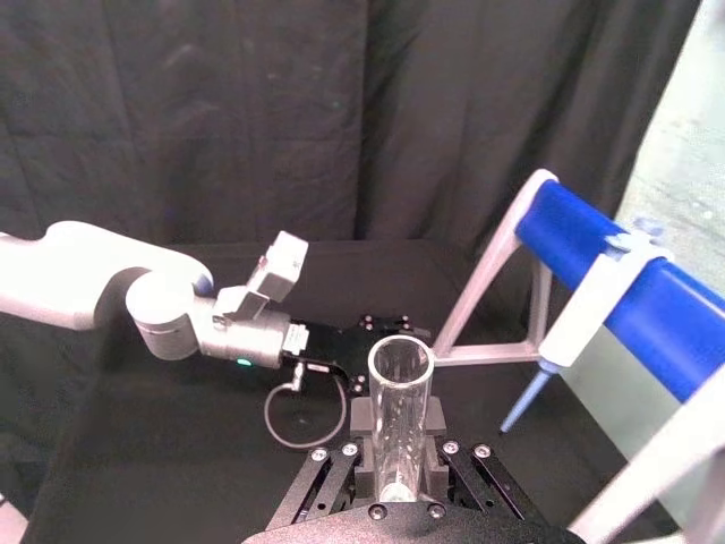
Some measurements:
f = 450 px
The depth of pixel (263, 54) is 67 cm.
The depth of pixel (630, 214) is 82 cm.
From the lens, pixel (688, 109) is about 71 cm away.
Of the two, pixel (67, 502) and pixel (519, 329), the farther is pixel (519, 329).
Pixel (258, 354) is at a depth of 43 cm.
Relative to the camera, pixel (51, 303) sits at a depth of 41 cm.
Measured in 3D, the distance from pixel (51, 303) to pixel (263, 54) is 46 cm.
